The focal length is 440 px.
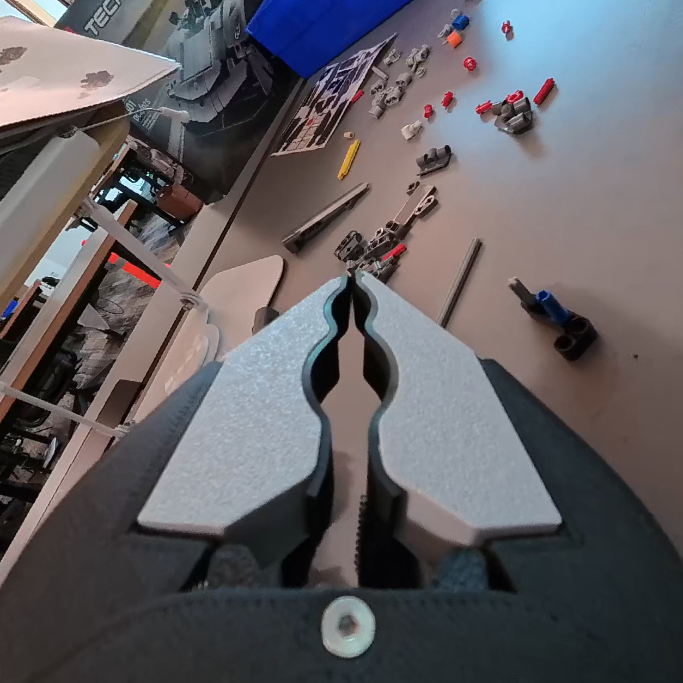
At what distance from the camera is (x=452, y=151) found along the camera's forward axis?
281 millimetres

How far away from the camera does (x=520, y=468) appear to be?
0.072 meters

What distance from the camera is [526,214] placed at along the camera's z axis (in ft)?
0.690

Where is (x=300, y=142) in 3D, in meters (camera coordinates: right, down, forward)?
(-0.047, -0.239, 0.513)

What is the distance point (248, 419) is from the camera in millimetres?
82

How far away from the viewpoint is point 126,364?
0.579m

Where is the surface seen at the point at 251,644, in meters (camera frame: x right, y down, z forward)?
(-0.010, 0.033, 0.050)

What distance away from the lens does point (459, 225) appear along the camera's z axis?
0.242m

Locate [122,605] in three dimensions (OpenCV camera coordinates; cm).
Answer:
(-2.7, 3.3, 5.7)

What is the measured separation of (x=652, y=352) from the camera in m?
0.143

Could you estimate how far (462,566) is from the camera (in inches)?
2.32

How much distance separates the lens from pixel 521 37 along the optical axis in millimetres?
285
